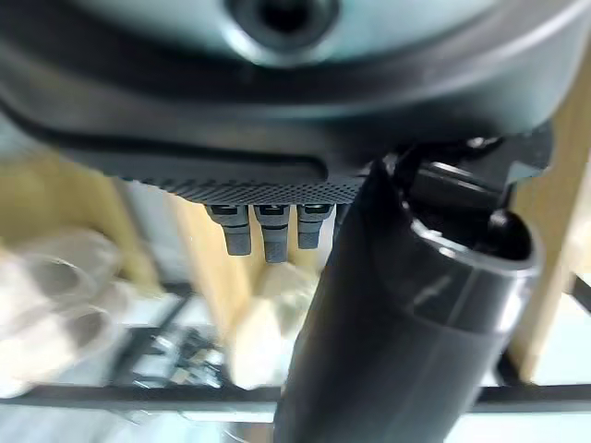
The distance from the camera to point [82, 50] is 4 cm.
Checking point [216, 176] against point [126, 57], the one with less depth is point [126, 57].
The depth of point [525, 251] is 6 cm.
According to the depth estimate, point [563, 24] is 4 cm from the camera.
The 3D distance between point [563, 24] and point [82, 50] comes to 8 cm.
